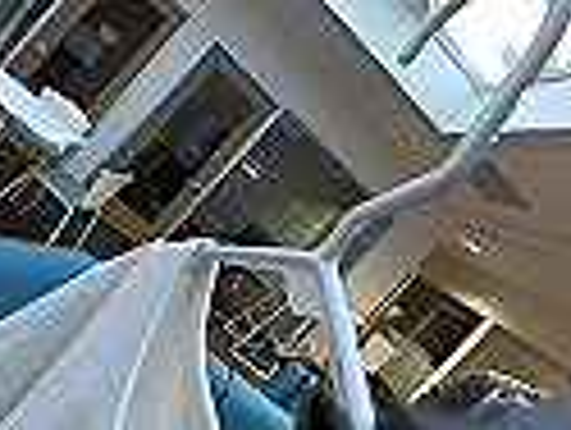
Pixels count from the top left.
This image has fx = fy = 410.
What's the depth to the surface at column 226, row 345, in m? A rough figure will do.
3.85 metres
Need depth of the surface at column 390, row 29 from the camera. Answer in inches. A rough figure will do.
154 inches
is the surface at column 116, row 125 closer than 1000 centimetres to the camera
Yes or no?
yes
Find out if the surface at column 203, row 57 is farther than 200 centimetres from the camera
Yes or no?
yes
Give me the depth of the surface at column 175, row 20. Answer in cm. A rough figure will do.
427 centimetres
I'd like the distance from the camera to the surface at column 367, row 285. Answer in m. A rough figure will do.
4.42 metres
